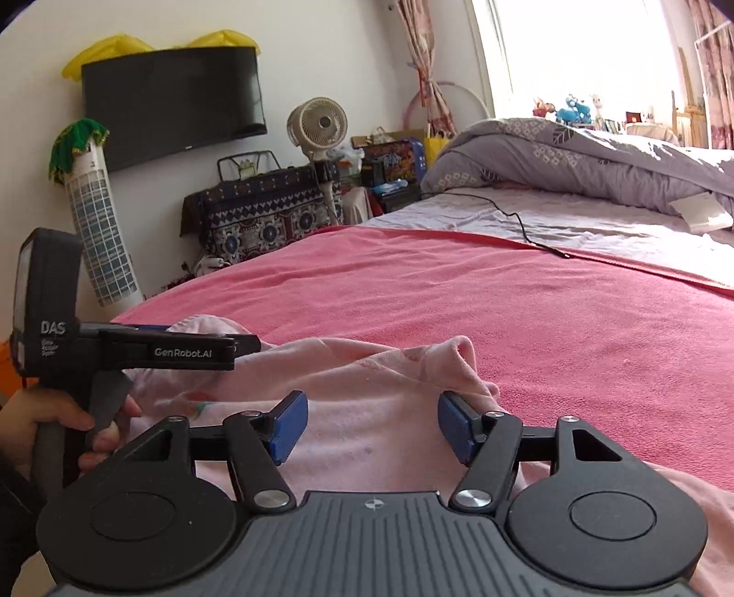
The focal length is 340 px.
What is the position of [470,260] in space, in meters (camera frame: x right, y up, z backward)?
(0.121, 0.072, -0.416)

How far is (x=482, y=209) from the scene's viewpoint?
735 millimetres

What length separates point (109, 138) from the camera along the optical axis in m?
0.888

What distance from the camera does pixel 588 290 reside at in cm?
30.6

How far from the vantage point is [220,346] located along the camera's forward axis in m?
0.187

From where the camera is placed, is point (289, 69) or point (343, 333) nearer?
point (343, 333)

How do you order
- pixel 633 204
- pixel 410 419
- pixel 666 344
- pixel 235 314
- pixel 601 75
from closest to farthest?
1. pixel 410 419
2. pixel 666 344
3. pixel 235 314
4. pixel 633 204
5. pixel 601 75

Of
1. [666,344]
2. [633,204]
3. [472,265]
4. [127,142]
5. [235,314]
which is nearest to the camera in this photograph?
[666,344]

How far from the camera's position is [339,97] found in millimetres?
1899

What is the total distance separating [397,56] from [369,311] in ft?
8.967

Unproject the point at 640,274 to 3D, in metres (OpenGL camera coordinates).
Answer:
(0.330, 0.053, -0.329)

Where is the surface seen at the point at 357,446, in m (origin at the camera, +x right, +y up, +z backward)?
(-0.008, -0.061, -0.155)

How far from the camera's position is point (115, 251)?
2.957 ft

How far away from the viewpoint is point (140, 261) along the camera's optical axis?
1.196 meters

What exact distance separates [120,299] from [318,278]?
95.6 centimetres

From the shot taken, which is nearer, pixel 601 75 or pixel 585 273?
pixel 585 273

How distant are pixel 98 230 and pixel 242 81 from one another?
987mm

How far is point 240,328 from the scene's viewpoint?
264 mm

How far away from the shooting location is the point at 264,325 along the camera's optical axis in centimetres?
31.0

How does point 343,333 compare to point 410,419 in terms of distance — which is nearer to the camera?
point 410,419

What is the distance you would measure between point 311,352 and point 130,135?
1399mm

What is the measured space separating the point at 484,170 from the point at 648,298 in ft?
2.653

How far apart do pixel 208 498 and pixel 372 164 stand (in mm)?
1932
